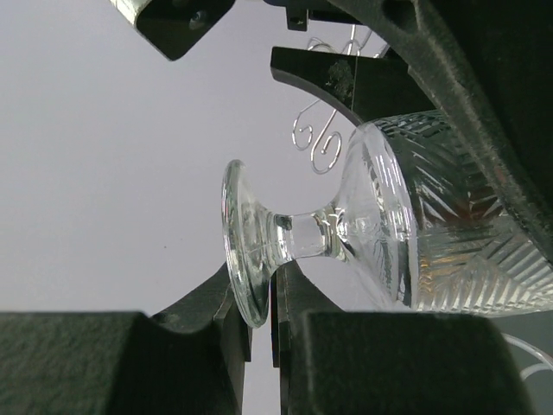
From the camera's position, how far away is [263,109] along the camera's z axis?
68.8cm

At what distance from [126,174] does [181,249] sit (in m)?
0.166

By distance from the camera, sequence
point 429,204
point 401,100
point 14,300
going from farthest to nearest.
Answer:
point 14,300 > point 401,100 > point 429,204

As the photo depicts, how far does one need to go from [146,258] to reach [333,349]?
617 mm

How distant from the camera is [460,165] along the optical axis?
0.084 meters

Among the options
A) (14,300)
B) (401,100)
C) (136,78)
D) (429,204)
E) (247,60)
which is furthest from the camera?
(247,60)

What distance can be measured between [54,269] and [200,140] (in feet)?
1.106

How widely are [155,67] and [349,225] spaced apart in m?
0.660

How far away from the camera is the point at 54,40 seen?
0.600 metres

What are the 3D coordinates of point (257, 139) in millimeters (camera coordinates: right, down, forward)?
(-45, -144, 678)

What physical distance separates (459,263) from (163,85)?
66.8cm

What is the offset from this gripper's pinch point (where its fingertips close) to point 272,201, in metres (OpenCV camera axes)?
(-0.007, -0.038, 0.522)

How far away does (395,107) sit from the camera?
138mm

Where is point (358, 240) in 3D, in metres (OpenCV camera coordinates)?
(0.023, 0.009, 0.100)

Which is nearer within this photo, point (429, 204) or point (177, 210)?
point (429, 204)

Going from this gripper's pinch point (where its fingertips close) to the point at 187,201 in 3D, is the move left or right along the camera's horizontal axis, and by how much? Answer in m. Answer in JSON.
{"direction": "left", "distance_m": 0.164}

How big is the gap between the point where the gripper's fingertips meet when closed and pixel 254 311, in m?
0.057

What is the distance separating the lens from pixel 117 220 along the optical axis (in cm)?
59.2

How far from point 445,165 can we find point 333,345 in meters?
0.068

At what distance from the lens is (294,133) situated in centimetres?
69.0

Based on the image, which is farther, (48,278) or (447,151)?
(48,278)

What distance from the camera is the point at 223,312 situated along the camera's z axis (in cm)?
7.8

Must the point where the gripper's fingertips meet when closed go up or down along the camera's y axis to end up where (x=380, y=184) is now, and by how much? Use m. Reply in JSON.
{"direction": "up", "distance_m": 0.026}

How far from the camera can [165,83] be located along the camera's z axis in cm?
64.3

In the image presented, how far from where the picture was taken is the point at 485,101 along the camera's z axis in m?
0.064

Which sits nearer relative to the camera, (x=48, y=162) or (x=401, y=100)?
(x=401, y=100)

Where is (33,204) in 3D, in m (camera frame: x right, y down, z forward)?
(-0.414, -0.012, 0.564)
